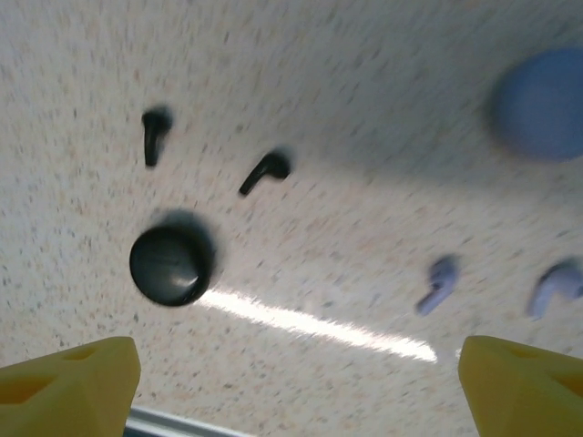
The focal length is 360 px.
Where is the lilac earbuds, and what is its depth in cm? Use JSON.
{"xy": [439, 285], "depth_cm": 18.6}
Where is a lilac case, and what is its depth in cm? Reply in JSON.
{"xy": [547, 102], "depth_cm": 15.2}
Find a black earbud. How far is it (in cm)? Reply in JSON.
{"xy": [156, 136], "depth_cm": 19.8}
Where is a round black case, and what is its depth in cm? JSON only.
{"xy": [171, 264], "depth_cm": 19.8}
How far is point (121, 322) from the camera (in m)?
0.229
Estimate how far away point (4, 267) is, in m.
0.240
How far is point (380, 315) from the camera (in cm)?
19.8
